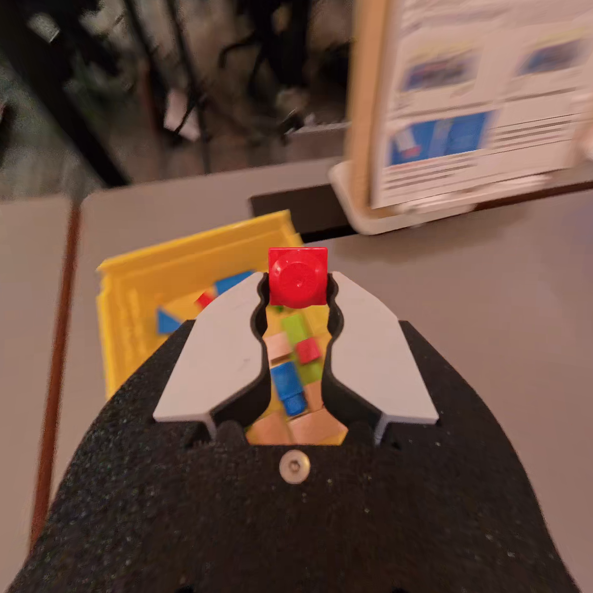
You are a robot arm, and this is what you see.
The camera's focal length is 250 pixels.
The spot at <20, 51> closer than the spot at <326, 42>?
yes
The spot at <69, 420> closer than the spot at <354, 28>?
yes
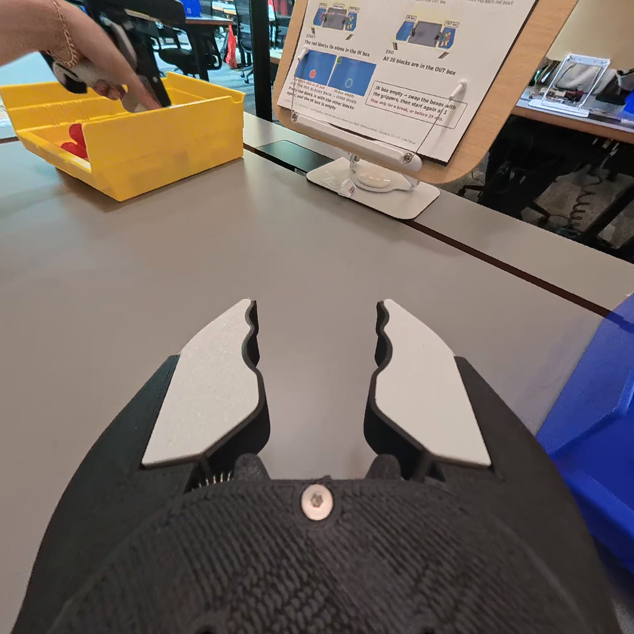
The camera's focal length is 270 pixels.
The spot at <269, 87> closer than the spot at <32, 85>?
no
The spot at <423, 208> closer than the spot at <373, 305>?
no
